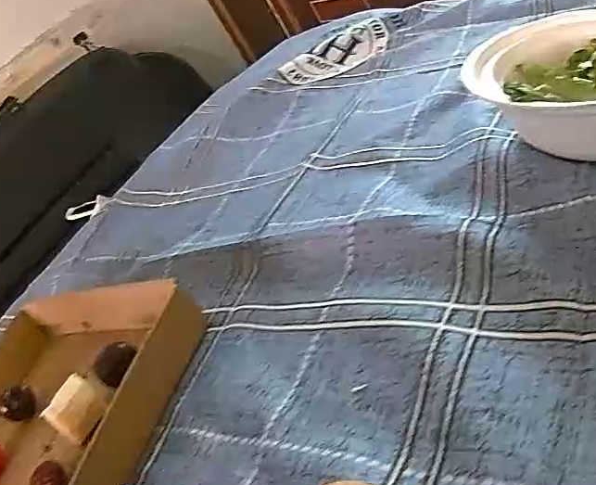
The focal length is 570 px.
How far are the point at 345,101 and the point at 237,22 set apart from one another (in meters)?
1.115

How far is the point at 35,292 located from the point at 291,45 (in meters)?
0.426

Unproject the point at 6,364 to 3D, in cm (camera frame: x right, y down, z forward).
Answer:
(-24.0, 8.7, 41.7)

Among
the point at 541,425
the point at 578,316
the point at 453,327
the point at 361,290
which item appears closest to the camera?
the point at 541,425

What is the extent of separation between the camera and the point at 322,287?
0.319 m

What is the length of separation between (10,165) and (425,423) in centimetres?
126.5

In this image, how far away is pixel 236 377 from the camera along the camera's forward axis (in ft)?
0.954

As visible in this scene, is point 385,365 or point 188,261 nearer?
point 385,365

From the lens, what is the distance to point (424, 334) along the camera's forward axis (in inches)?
9.85

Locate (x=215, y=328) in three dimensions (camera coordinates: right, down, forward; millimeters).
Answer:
(-50, 51, 340)

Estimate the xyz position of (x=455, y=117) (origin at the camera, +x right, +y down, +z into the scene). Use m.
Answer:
(0.111, -0.095, 0.400)

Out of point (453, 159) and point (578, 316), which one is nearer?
point (578, 316)

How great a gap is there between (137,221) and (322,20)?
33.81 inches

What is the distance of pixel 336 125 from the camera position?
18.84 inches

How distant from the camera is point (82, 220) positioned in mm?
1247

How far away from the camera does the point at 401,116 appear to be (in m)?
0.434

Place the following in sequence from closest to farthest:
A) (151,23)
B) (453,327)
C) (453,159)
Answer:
(453,327), (453,159), (151,23)

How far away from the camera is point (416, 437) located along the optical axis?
0.213 m

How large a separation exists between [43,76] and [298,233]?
137.0 cm

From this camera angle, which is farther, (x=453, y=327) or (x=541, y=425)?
(x=453, y=327)

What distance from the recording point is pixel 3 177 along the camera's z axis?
1208 millimetres

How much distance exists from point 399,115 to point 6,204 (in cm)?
106.7

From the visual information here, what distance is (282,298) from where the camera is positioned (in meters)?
0.329
